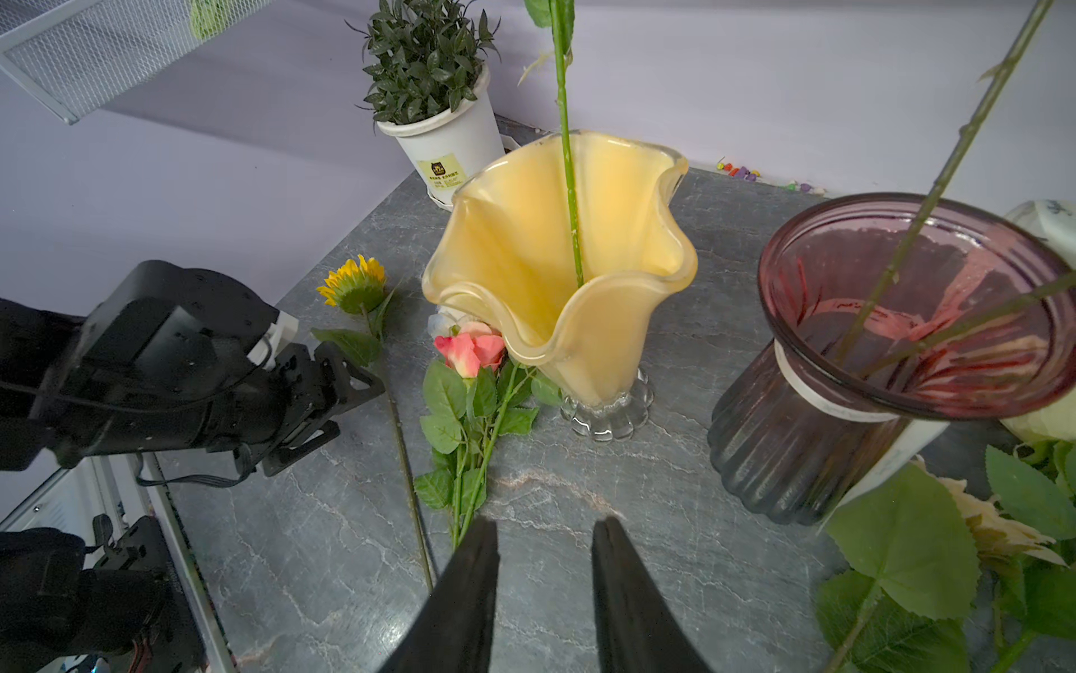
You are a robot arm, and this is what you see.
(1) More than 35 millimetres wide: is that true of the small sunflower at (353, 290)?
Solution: Yes
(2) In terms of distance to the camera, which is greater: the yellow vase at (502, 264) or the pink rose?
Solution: The pink rose
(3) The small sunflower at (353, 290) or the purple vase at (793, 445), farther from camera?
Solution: The small sunflower
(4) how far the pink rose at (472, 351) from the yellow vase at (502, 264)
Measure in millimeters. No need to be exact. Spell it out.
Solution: One hundred fifty-two millimetres
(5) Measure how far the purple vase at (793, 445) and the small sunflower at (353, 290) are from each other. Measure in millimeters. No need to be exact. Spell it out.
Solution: Four hundred eighty-nine millimetres
